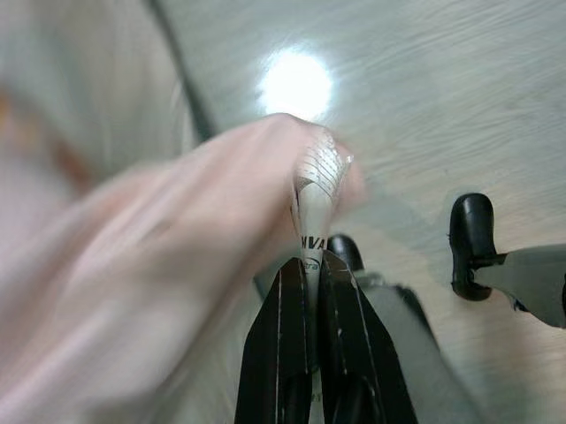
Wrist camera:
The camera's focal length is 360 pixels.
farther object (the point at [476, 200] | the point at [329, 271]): point at [476, 200]
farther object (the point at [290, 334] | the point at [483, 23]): point at [483, 23]
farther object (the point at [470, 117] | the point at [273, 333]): point at [470, 117]
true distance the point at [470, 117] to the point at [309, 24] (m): 0.314
